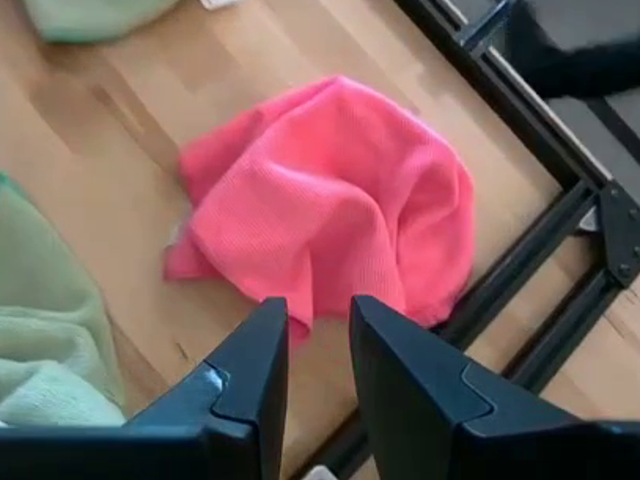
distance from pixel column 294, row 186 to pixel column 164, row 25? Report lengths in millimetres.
Around 160 mm.
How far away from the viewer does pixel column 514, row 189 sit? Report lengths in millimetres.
Around 405 mm.
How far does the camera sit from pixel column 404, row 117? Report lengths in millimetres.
Around 328 mm.
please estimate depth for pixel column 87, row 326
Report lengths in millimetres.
Around 278 mm.
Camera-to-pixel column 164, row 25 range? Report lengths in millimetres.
Around 351 mm.
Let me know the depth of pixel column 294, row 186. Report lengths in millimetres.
Around 300 mm.
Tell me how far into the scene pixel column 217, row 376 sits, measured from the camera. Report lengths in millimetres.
Around 69 mm.
